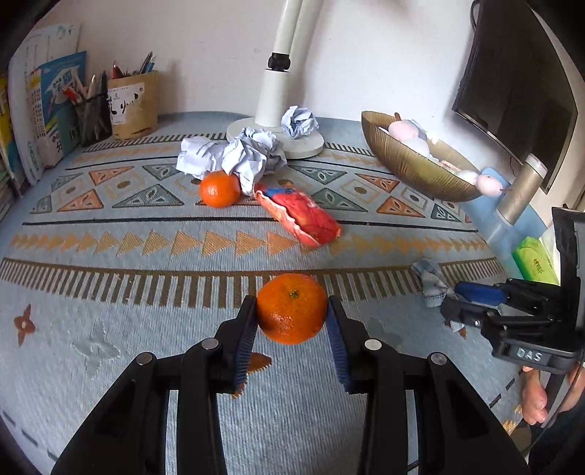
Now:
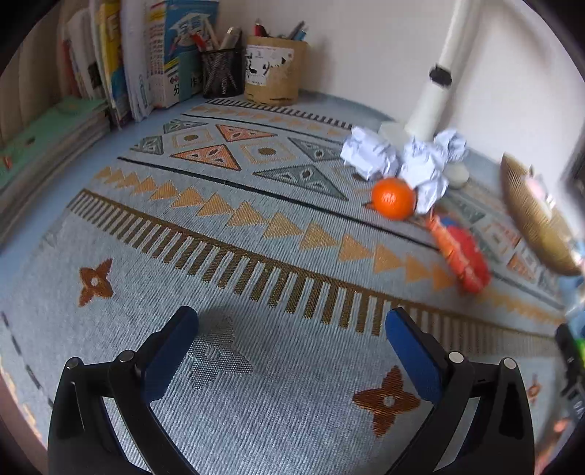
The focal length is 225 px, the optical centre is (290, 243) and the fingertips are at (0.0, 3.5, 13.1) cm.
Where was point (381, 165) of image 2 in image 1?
[206, 164]
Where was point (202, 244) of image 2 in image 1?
[80, 273]
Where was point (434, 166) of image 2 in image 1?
[243, 149]
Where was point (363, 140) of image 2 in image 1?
[188, 149]
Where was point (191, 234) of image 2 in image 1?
[73, 268]
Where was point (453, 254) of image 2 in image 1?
[282, 218]
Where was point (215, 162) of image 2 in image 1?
[86, 206]
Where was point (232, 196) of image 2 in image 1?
[97, 230]
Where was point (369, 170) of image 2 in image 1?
[200, 172]
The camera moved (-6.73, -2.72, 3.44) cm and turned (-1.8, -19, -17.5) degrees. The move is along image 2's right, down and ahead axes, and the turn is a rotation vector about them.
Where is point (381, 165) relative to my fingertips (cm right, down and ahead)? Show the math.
Match in image 1: (206, 164)
Lens distortion: too large to triangulate
Depth by eye: about 18.3 cm
Right of the camera: about 8.2 cm
Down from the camera: about -7.1 cm
From the fingertips = (right, down, depth) - fingertips = (8.2, -7.1, 18.3) - (0.0, 3.5, 13.1) = (8.2, -10.6, 5.2) cm
Would the fingertips close on that exact spot? no
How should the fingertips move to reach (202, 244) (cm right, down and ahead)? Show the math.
Match in image 1: (80, 273)
Lens distortion: too large to triangulate
Depth by eye: about 14.3 cm
Right of the camera: about -5.9 cm
Down from the camera: about 0.0 cm
From the fingertips = (right, down, depth) - fingertips = (-5.9, 0.0, 14.3) - (0.0, 3.5, 13.1) = (-5.9, -3.5, 1.2) cm
Would the fingertips close on that exact spot? no
